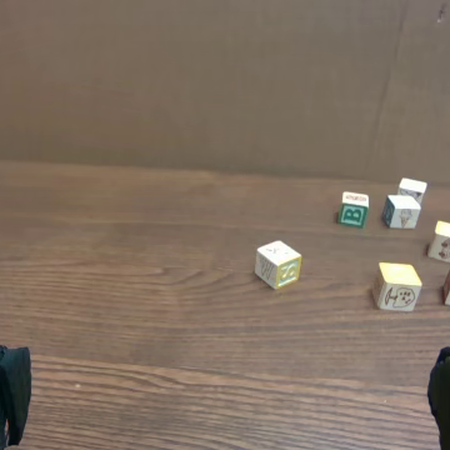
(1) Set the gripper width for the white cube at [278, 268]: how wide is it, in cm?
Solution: In reality, the white cube at [278, 268] is 4.7 cm wide.
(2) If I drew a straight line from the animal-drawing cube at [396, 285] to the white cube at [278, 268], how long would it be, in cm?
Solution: Measured point to point, the animal-drawing cube at [396, 285] and the white cube at [278, 268] are 10.2 cm apart.
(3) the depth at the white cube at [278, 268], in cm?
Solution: The white cube at [278, 268] appears at a camera distance of 37.0 cm.
